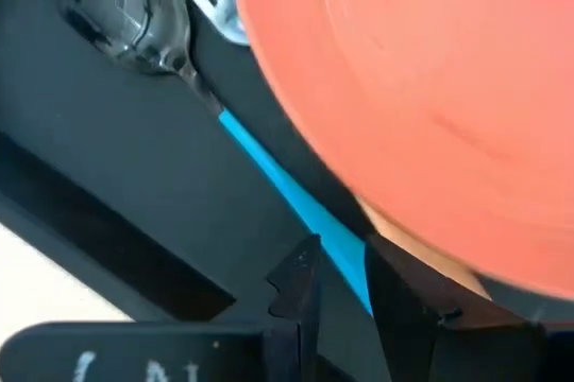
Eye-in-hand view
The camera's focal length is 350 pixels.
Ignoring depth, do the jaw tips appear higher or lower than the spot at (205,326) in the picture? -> Higher.
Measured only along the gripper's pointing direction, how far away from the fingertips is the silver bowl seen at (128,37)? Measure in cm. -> Approx. 5.3 cm.
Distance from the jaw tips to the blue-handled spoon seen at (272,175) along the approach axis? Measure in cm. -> Approx. 3.5 cm.
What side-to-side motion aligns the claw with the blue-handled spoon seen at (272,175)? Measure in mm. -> Left: 26 mm.
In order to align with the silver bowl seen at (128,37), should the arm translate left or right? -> Left.
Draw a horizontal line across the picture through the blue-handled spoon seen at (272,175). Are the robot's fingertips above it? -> No.
